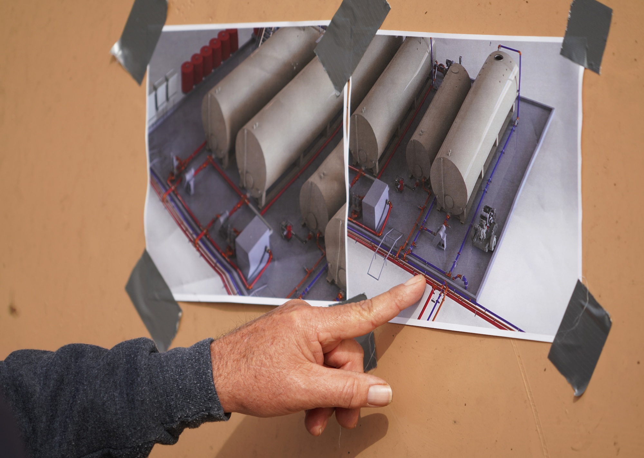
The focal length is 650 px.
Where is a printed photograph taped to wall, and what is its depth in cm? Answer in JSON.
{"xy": [468, 183], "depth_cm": 61.8}
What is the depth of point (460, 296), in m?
0.622
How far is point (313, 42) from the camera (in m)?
0.704
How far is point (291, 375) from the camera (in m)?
0.596
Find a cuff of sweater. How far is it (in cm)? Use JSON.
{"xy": [188, 387], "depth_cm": 60.4}
